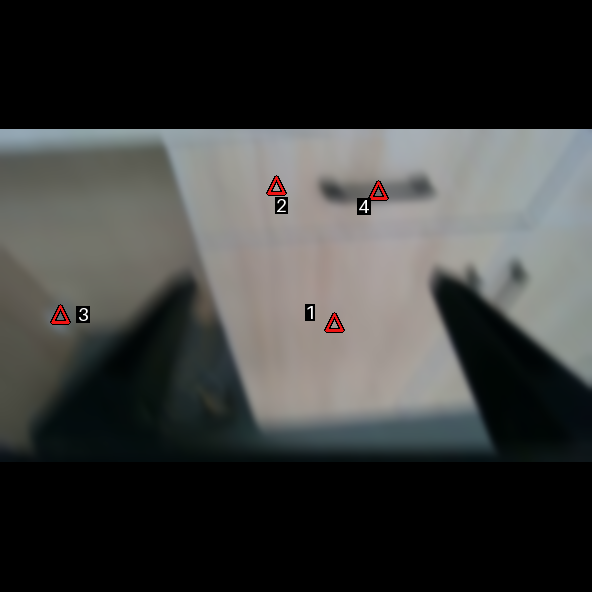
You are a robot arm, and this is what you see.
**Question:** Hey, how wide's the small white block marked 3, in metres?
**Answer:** Somewhere near 0.111 m.

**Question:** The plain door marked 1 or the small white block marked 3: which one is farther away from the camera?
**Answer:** The small white block is the farther one.

